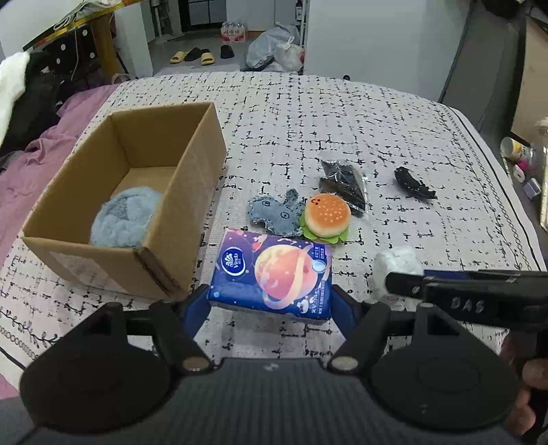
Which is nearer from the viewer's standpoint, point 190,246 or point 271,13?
point 190,246

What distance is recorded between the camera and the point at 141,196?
0.203m

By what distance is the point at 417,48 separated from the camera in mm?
999

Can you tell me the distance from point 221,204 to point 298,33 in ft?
5.170

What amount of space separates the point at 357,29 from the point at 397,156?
3.927 feet

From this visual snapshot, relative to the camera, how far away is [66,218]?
0.687ft

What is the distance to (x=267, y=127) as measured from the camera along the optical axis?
0.385 m

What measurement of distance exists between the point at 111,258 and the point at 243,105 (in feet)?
1.260

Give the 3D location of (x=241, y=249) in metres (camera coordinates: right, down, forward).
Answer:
(-0.017, 0.012, 0.148)

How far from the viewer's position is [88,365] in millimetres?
48

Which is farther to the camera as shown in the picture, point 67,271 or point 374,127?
point 374,127

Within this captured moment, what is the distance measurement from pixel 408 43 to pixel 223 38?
5.681 feet

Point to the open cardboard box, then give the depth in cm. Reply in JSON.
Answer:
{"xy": [171, 274], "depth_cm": 17.1}

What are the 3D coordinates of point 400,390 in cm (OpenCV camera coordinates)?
(3.1, 3.8, 4.5)

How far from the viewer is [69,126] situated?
437 millimetres

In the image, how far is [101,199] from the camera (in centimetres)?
27.0

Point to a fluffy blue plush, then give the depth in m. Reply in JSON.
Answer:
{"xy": [127, 217], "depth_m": 0.197}

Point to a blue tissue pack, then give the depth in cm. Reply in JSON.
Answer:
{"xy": [274, 270], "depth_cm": 14.2}

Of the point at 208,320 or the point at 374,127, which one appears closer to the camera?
the point at 208,320

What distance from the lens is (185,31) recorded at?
2.328m
